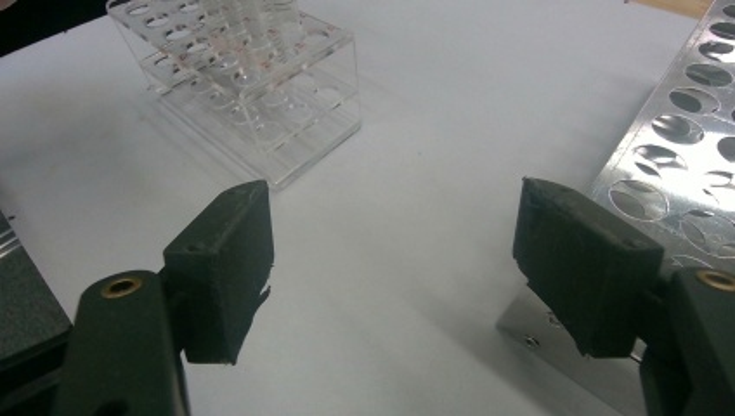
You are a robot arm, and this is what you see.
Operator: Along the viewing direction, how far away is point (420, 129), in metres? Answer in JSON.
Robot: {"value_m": 0.269}
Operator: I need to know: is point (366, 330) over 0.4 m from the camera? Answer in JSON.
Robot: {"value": false}
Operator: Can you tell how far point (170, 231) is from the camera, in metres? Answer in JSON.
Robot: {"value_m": 0.228}
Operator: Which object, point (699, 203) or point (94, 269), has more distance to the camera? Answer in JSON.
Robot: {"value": "point (94, 269)"}
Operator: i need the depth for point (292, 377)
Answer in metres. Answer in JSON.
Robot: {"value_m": 0.176}
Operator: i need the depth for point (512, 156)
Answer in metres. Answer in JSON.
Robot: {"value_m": 0.249}
